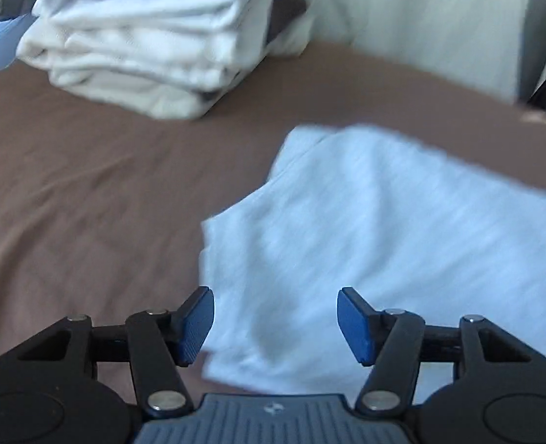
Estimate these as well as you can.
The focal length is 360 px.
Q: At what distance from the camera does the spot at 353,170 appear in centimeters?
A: 30.7 cm, roughly.
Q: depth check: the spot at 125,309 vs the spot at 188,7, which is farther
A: The spot at 188,7 sits farther back.
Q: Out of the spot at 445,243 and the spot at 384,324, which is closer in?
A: The closer one is the spot at 384,324.
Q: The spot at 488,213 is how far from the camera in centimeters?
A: 28.1 cm from the camera.
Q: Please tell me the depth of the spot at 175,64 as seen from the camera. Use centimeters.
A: 31.6 cm or so.
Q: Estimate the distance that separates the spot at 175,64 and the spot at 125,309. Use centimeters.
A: I get 22.9 cm.
